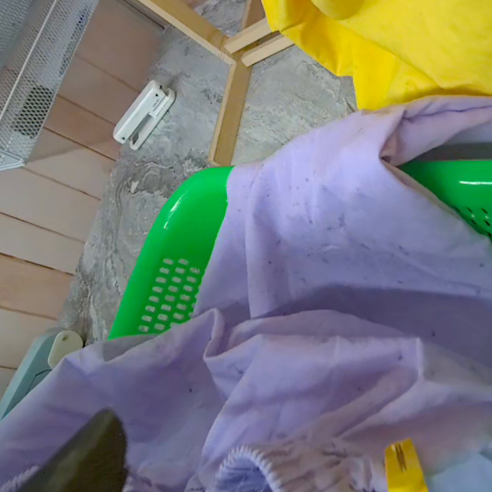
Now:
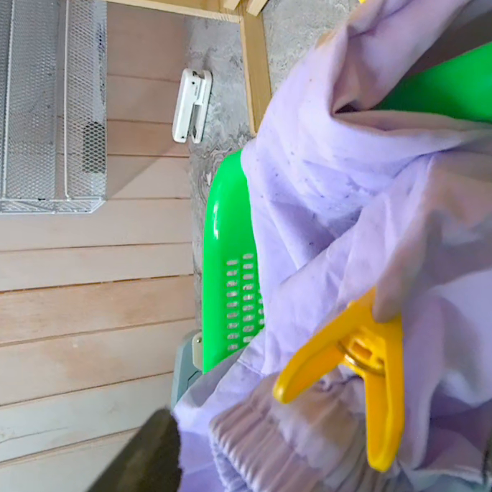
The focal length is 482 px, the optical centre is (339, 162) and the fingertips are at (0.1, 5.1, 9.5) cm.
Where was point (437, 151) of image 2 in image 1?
[427, 214]
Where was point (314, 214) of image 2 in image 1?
[281, 239]
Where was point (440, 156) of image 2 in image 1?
[427, 219]
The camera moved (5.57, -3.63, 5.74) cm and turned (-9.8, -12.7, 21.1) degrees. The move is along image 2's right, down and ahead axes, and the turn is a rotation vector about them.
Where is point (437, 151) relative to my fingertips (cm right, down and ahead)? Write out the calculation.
Match in image 1: (427, 214)
Lens distortion: small
Corrected for the turn = (427, 214) rotated by (9.8, 12.7, -21.1) degrees = (541, 75)
Shift in x = 541 − 437 = 104 px
Pixels from centre = 541 − 339 = 202 px
Depth = (focal length × move right − pixels from centre × move ahead) ÷ shift = (482 × 5.57 − 202 × 5.74) ÷ 104 = (2684.74 − 1159.48) ÷ 104 = 1525.26 ÷ 104 = 14.7 cm
Right of the camera = (x − centre x) × depth ÷ focal length = (437 − 339) × 14.7 ÷ 482 = 3.0 cm
Down from the camera = (y − centre y) × depth ÷ focal length = (151 − 162) × 14.7 ÷ 482 = -0.3 cm
Offset = (right, down, depth) − fingertips = (3.0, -0.3, 14.7) − (0.1, 5.1, 9.5) = (2.9, -5.4, 5.2) cm
Would closing now pinch that exact spot? no
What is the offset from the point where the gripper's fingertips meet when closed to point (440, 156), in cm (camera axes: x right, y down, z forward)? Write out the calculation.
Match in image 1: (427, 219)
Lens distortion: small
Corrected for the turn = (427, 219) rotated by (9.8, 12.7, -21.1) degrees = (542, 80)
Shift in x = 542 − 440 = 102 px
Pixels from centre = 542 − 339 = 203 px
Depth = (focal length × move right − pixels from centre × move ahead) ÷ shift = (482 × 5.57 − 203 × 5.74) ÷ 102 = (2684.74 − 1165.22) ÷ 102 = 1519.52 ÷ 102 = 14.9 cm
Right of the camera = (x − centre x) × depth ÷ focal length = (440 − 339) × 14.9 ÷ 482 = 3.1 cm
Down from the camera = (y − centre y) × depth ÷ focal length = (156 − 162) × 14.9 ÷ 482 = -0.2 cm
Offset = (right, down, depth) − fingertips = (3.1, -0.2, 14.9) − (0.1, 5.1, 9.5) = (3.0, -5.3, 5.4) cm
Would closing now pinch that exact spot? no
